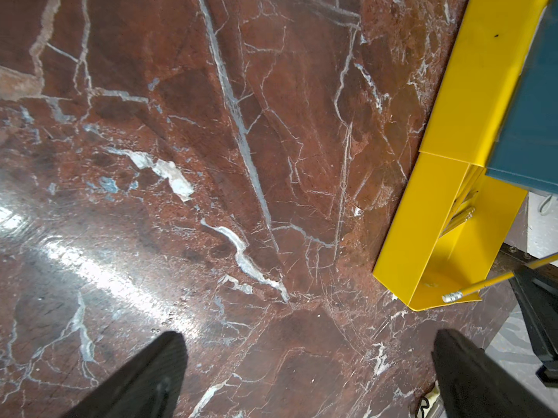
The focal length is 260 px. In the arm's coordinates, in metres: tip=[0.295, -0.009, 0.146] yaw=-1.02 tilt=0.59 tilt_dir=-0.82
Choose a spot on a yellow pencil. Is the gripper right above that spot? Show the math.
Yellow pencil: at (463, 293)
Going straight down, the gripper lands at: (211, 211)
Gap right in the image ≈ 0.265 m
Gap up in the image ≈ -0.137 m
Image right, in the arm's axes = (cos(yaw), sin(yaw)) = (cos(-1.02), sin(-1.02)) = (0.523, -0.852)
Image up, in the arm's axes = (-sin(yaw), cos(yaw)) = (0.852, 0.523)
Move = gap right · image right + gap up · image up = 0.265 · (0.523, -0.852) + (-0.137) · (0.852, 0.523) = (0.022, -0.297) m
New position = tip + move = (0.295, -0.009) + (0.022, -0.297) = (0.317, -0.306) m
Distance to move = √(0.022² + (-0.297)²) = 0.298 m
Lined up (within 0.02 m)? 0.298 ≥ 0.02, so no
